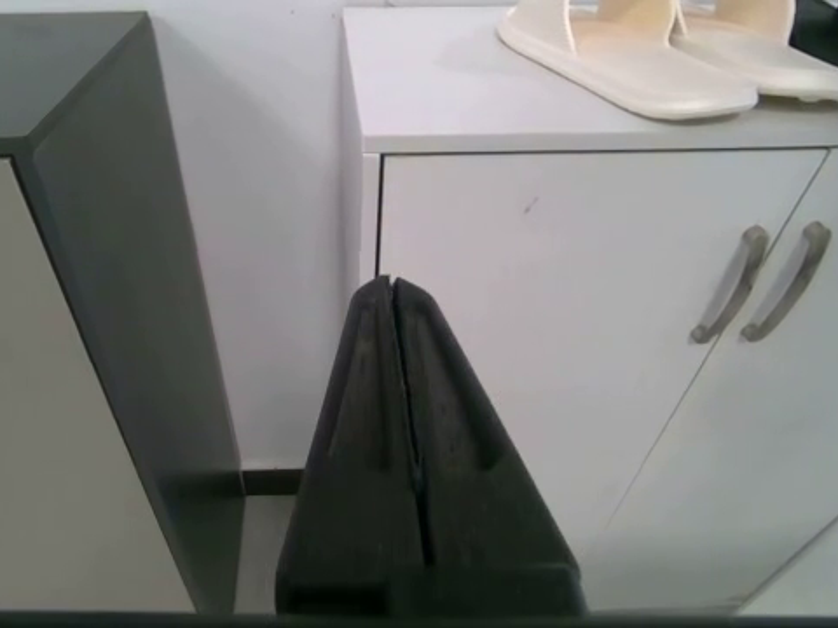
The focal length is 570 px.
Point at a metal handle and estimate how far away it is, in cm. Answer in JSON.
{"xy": [819, 234], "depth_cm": 35.3}
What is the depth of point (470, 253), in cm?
35.1
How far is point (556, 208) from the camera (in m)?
0.337
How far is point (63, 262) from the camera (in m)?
0.369
